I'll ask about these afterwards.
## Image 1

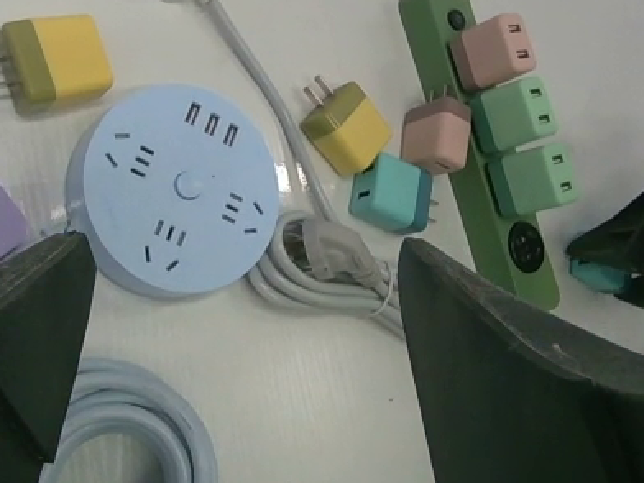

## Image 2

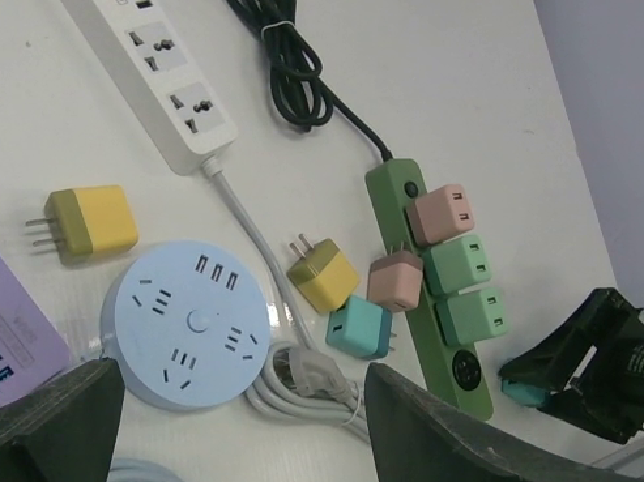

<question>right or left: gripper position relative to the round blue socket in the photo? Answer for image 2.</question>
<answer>right</answer>
